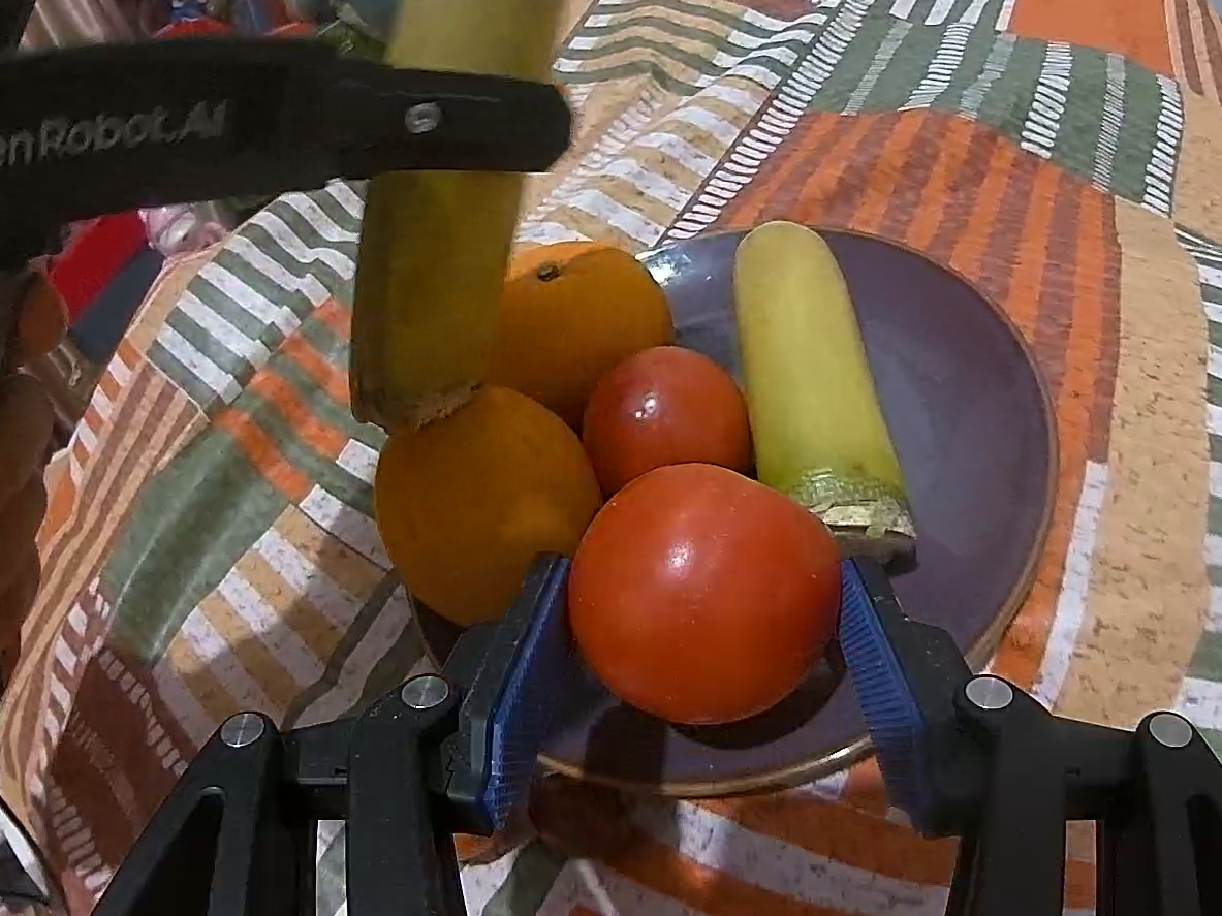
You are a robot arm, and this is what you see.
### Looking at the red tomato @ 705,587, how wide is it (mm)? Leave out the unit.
47

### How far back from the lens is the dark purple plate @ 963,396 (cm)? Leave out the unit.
17

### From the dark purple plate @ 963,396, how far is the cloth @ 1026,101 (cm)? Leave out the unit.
20

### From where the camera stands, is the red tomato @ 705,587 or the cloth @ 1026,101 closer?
red tomato

